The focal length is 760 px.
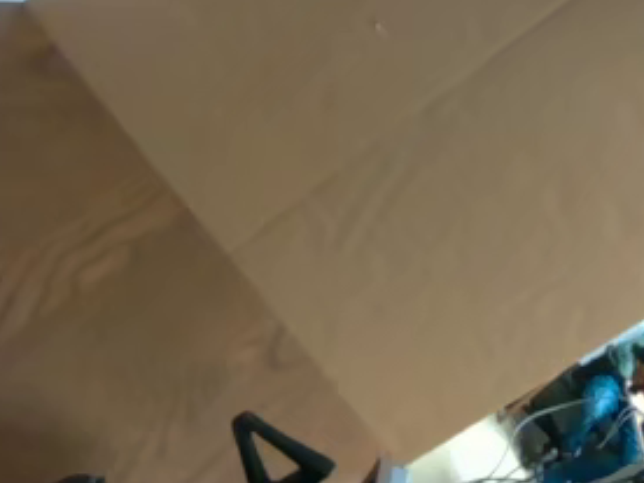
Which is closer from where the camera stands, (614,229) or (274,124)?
(614,229)

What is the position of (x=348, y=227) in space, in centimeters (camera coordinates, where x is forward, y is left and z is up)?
(105.9, -4.0, 1.9)

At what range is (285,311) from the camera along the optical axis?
1124mm

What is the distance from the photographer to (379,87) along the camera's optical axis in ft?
3.240

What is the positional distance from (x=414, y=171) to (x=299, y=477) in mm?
536

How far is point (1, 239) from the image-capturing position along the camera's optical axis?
818 mm

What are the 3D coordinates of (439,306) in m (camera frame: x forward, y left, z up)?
(1.056, -0.166, -0.091)

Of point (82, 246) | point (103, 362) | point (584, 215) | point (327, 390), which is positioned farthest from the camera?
point (327, 390)

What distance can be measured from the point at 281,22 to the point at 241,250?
0.319m

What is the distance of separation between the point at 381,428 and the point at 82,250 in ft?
1.632

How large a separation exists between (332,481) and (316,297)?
0.257 metres

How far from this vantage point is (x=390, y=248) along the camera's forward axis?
3.448 feet

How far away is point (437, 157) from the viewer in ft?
3.260

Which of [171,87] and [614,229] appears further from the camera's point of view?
[171,87]

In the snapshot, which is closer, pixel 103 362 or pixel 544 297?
pixel 103 362

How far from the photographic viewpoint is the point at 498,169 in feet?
3.202

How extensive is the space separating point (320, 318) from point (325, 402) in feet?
0.390

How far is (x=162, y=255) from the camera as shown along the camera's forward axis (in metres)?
1.005

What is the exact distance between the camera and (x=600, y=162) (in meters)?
0.933

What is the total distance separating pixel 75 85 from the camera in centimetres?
107.9

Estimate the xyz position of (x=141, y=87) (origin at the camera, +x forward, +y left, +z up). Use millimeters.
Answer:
(1081, 230, 203)

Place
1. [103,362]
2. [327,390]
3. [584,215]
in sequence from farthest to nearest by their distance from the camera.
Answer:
[327,390] > [584,215] > [103,362]

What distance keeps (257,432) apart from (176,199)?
1.876 feet
